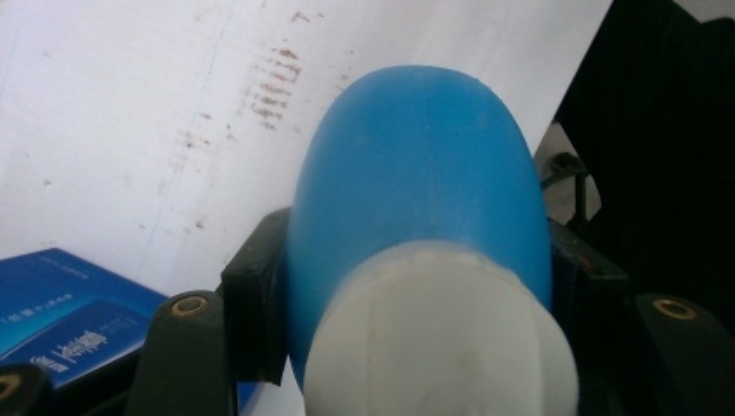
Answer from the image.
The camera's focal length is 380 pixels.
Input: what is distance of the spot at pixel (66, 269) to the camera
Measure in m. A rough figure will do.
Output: ~0.34 meters
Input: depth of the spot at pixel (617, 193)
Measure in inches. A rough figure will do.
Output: ~18 inches
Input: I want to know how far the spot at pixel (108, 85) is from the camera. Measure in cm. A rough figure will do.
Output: ~35 centimeters
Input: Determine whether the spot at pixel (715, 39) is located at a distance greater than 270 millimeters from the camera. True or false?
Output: True
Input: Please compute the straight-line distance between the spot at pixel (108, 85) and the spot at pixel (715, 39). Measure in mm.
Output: ~630 millimeters
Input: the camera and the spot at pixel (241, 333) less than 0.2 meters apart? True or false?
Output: True
